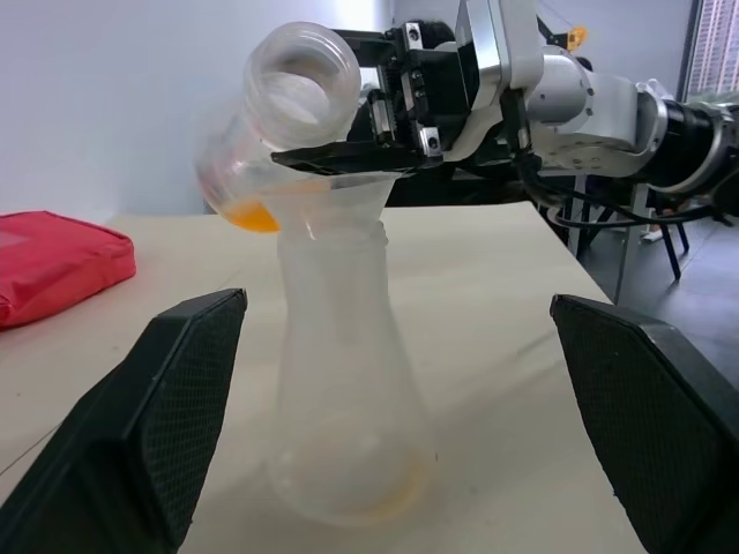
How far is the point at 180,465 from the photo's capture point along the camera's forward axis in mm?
66

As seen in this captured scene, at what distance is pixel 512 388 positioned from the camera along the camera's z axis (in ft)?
0.958

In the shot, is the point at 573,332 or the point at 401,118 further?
the point at 401,118

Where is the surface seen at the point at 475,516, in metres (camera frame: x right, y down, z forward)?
(0.047, 0.106, 0.199)

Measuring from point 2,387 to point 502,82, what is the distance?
38.5cm

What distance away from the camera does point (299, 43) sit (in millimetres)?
181

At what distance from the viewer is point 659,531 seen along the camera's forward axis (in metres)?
0.065

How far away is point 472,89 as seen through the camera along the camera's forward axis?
20.0 centimetres

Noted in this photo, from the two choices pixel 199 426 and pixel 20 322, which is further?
pixel 20 322

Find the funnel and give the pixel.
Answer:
[340, 208]

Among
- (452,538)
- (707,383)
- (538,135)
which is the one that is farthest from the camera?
(538,135)

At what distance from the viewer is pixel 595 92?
26.3 cm

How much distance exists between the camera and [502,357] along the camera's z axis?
1.074ft

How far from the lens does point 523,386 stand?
294 mm

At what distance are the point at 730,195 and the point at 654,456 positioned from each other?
31.4 cm

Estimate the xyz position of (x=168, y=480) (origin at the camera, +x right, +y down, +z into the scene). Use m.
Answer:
(-0.028, 0.028, 0.063)

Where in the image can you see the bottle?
(346, 394)

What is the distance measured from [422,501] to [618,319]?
16.3cm

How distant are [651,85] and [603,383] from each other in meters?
0.283

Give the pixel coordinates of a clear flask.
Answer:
[276, 128]
